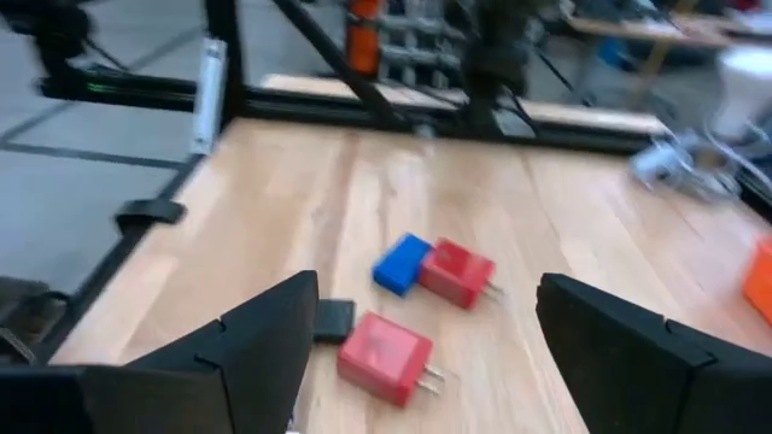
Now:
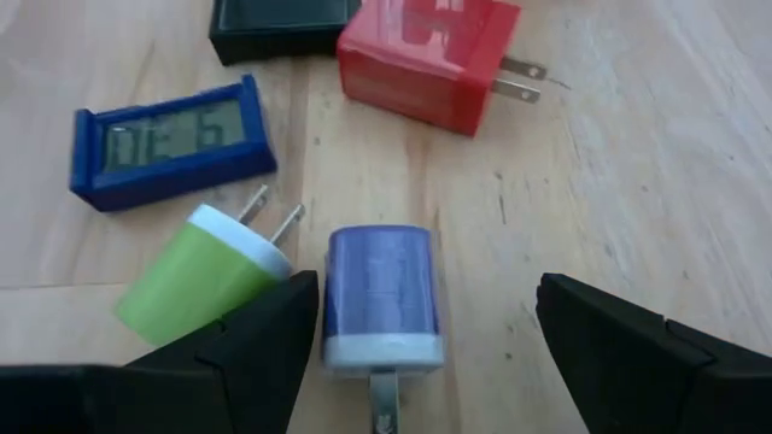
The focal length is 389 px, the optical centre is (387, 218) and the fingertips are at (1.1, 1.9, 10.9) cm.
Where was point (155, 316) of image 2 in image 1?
out of view
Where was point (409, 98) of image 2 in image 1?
[371, 385]
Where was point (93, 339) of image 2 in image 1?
out of view
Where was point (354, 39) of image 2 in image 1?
[347, 352]
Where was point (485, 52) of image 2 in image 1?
[411, 369]
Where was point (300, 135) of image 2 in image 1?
[310, 394]
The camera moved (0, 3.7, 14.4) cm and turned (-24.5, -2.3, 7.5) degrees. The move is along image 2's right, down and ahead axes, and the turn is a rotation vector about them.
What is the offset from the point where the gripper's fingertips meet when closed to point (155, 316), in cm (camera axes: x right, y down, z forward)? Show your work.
In image 1: out of view, so can't triangulate
Depth by eye ~ 9.0 cm
Right of the camera = (x - centre x) * depth / focal length = (155 - 387) * 9.0 / 389 = -5.4 cm
Down from the camera = (y - centre y) * depth / focal length = (316 - 218) * 9.0 / 389 = 2.3 cm
Offset = (right, down, depth) - fingertips = (-5.4, 2.3, 9.0) - (1.1, 1.9, 10.9) = (-6.5, 0.4, -1.9) cm
Between the fingers? no
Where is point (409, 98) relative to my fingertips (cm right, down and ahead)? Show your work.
In image 1: (371, 385)
Lens distortion: small
With the camera's turn undone = (371, 385) rotated by (24.5, 2.3, -7.5) degrees = (397, 209)
Parallax in y = 209 - 98 = 111 px
Pixels from centre = 209 - 218 = -9 px
Depth = (focal length * move down - pixels from centre * move ahead) / parallax = (389 * 3.7 - (-9) * 14.4) / 111 = (1439.3 - (-129.6)) / 111 = 1568.9 / 111 = 14.1 cm
Right of the camera = (x - centre x) * depth / focal length = (409 - 387) * 14.1 / 389 = 0.8 cm
Down from the camera = (y - centre y) * depth / focal length = (98 - 218) * 14.1 / 389 = -4.3 cm
Offset = (right, down, depth) - fingertips = (0.8, -4.3, 14.1) - (1.1, 1.9, 10.9) = (-0.3, -6.2, 3.2) cm
Between the fingers? no
